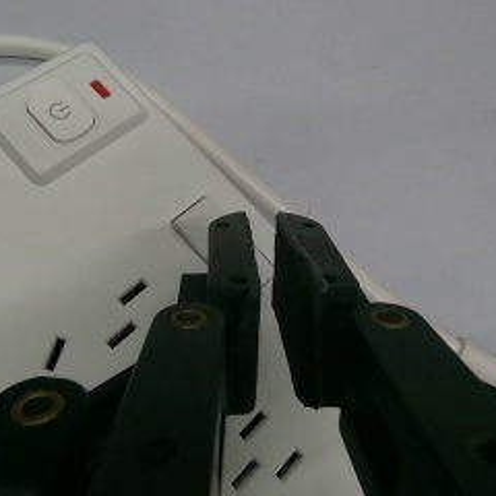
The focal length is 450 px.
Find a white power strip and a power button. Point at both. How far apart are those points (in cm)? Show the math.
White power strip: at (19, 222), depth ≈ 11.5 cm
Power button: at (58, 110), depth ≈ 12.5 cm
Gap in the image plane ≈ 3.2 cm
Depth gap = 12.5 - 11.5 = 1.0 cm
Distance = √(gap in the image plane² + depth gap²) = √(3.2² + 1.0²) = 3.4 cm
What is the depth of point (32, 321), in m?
0.108
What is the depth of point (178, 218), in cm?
12.3
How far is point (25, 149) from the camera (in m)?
0.119
